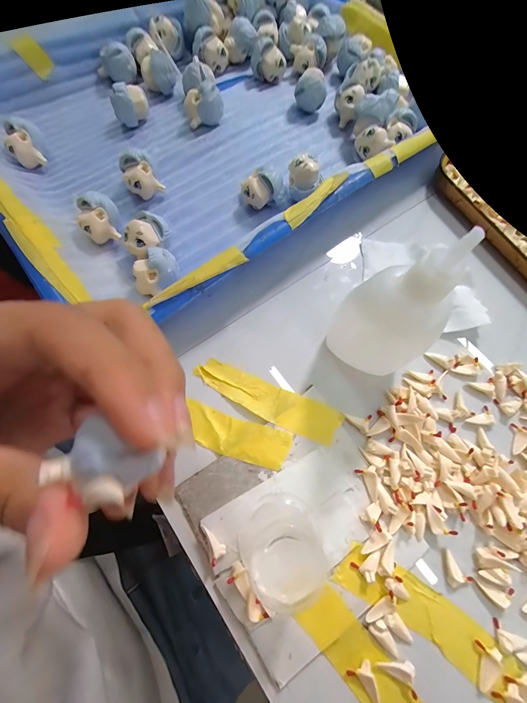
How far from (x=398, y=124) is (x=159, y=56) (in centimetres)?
18.2

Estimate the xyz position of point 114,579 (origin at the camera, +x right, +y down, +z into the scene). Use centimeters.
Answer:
(-12.0, 18.3, 22.9)

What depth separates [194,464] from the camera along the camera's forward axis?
5.73 inches

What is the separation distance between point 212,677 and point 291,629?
0.726ft

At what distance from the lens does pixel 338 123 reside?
0.228 metres

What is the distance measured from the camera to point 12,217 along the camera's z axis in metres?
0.156

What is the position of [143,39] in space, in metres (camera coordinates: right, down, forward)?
(-0.094, -0.245, 0.223)

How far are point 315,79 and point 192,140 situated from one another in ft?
0.333

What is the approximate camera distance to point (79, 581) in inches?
8.57

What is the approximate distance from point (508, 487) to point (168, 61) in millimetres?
352

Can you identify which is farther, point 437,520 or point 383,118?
point 383,118

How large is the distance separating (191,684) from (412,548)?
0.256 metres

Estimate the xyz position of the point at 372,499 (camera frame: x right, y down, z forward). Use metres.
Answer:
(0.054, 0.074, 0.141)

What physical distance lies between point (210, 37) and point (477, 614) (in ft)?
1.338

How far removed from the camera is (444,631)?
0.129m

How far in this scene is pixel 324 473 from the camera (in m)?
0.144

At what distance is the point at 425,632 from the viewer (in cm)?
12.9

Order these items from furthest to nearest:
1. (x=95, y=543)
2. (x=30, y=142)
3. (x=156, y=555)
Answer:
(x=156, y=555), (x=95, y=543), (x=30, y=142)

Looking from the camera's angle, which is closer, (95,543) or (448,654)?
(448,654)

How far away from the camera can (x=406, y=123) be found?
0.208m

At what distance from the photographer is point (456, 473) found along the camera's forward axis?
148mm

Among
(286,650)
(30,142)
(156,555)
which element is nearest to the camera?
(286,650)

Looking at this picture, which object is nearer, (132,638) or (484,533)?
(484,533)
